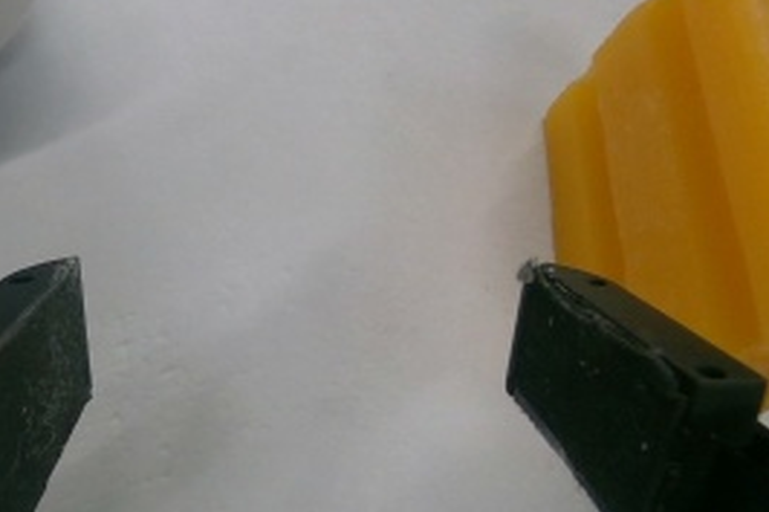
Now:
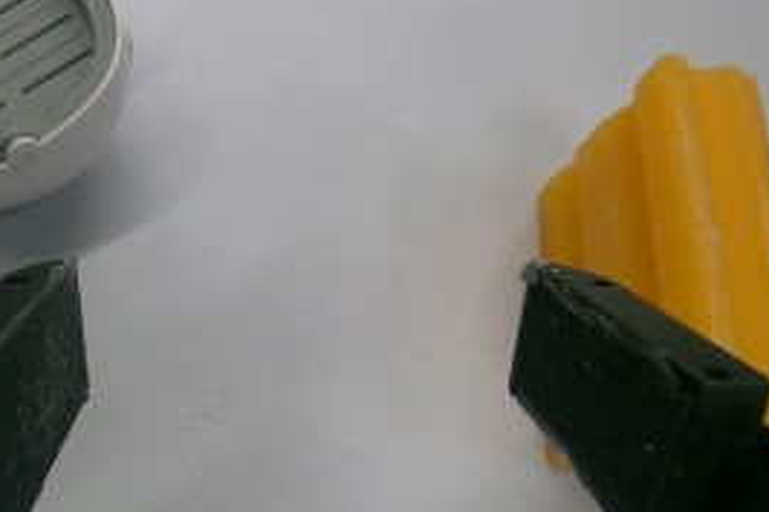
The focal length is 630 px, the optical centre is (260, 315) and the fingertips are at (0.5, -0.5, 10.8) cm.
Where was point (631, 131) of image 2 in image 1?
[673, 14]
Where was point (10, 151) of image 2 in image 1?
out of view
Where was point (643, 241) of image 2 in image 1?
[697, 135]
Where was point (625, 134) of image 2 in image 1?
[665, 20]
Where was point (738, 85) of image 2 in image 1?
out of view
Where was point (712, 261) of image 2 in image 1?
out of view
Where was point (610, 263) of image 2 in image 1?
[649, 169]
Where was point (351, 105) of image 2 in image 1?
[327, 9]
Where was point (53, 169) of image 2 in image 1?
out of view
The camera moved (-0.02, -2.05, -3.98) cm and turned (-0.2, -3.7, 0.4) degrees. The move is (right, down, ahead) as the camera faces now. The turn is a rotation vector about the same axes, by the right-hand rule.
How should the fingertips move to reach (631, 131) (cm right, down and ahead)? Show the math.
Match in image 1: (673, 14)
Lens distortion: small
Without the rotation = (673, 14) rotated by (0.2, 3.7, -0.4) degrees = (732, -6)
Shift in y = -6 - 131 = -137 px
Pixels from centre = -6 - 315 = -321 px
Depth = (focal length · move down - pixels from centre · move ahead) / shift = (630 · (-2.05) - (-321) · (-3.98)) / (-137) = (-1291.5 - 1277.58) / (-137) = -2569.08 / (-137) = 18.8 cm
Right of the camera ≈ 11.2 cm
Down from the camera ≈ -5.6 cm
From the fingertips = (right, down, depth) - fingertips = (11.2, -5.6, 18.8) - (0.5, -0.5, 10.8) = (10.7, -5.1, 8.0) cm
Would the fingertips close on that exact spot? no
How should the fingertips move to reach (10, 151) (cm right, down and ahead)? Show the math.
Match in image 1: out of view, so can't triangulate
Depth by eye ≈ 16.6 cm
Right of the camera = (x - centre x) · depth / focal length = (10 - 260) · 16.6 / 630 = -6.6 cm
Down from the camera = (y - centre y) · depth / focal length = (151 - 315) · 16.6 / 630 = -4.3 cm
From the fingertips = (right, down, depth) - fingertips = (-6.6, -4.3, 16.6) - (0.5, -0.5, 10.8) = (-7.1, -3.8, 5.8) cm
Would the fingertips close on that exact spot? no
